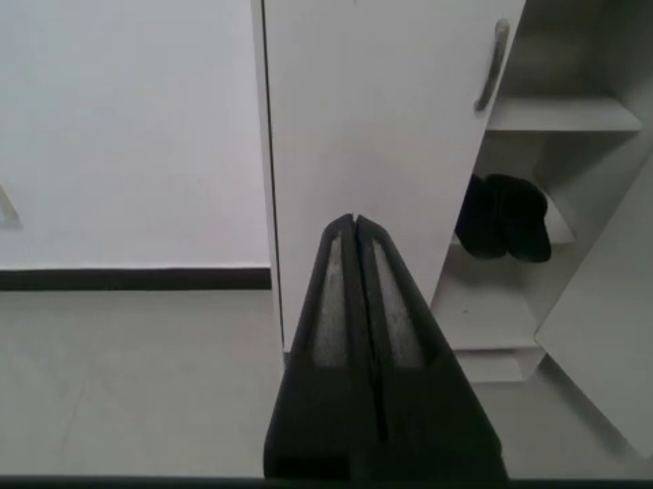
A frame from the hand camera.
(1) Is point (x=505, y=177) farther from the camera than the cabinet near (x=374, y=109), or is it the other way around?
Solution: Point (x=505, y=177).
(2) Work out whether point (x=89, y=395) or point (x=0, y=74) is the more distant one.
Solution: Point (x=89, y=395).
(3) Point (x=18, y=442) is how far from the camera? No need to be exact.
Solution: About 77 centimeters.
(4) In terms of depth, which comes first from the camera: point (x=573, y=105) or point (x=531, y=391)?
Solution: Point (x=573, y=105).
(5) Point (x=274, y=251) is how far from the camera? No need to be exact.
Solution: About 57 centimeters.
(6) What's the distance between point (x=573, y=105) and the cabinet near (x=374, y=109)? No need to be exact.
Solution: About 31 centimeters.
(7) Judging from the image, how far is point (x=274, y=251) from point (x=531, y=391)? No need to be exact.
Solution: About 64 centimeters.
